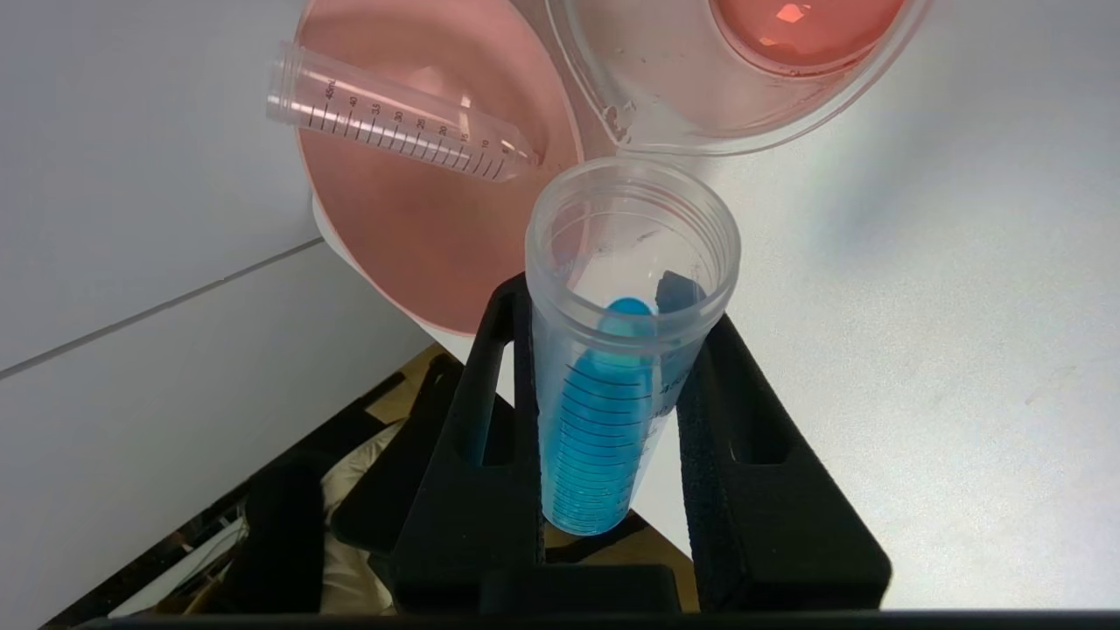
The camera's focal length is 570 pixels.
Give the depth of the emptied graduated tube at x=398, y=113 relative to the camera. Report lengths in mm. 226
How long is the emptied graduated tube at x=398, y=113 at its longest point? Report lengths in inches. 4.5
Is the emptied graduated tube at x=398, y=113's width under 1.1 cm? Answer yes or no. No.
